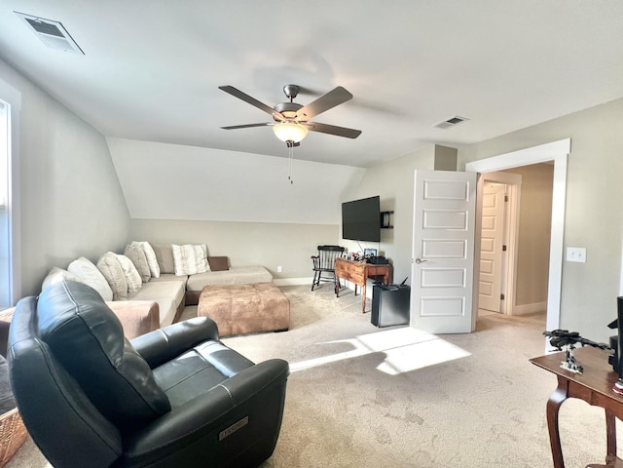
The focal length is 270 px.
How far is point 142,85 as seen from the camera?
2.14 metres

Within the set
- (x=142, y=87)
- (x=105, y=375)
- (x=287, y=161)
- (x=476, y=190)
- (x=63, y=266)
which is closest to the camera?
(x=105, y=375)

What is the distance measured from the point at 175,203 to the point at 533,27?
16.4 ft

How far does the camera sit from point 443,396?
2021 mm

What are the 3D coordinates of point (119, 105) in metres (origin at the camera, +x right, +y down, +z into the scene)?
(-1.85, -1.23, 2.56)

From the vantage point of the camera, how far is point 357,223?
4.74 meters

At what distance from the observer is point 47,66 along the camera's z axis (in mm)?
1924

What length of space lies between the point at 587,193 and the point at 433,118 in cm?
148

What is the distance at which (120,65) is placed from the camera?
6.15ft

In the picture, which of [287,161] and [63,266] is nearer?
[63,266]

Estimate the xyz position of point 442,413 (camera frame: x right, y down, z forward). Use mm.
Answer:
(900, 1235, 1834)

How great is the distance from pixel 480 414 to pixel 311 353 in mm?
1431

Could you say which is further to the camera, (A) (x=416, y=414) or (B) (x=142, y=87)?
(B) (x=142, y=87)

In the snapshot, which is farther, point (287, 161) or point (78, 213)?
point (287, 161)

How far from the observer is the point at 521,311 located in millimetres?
4086

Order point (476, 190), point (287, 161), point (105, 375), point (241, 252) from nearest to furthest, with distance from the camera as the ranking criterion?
point (105, 375) → point (476, 190) → point (287, 161) → point (241, 252)

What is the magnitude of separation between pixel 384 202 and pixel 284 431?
355 centimetres

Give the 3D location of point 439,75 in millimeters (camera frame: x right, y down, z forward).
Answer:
(900, -1112, 1875)

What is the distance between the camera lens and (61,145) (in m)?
2.58

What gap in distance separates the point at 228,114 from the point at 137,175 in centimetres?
252

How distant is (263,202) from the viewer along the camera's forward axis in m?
5.21

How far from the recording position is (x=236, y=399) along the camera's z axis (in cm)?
112

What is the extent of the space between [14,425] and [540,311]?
5821 millimetres
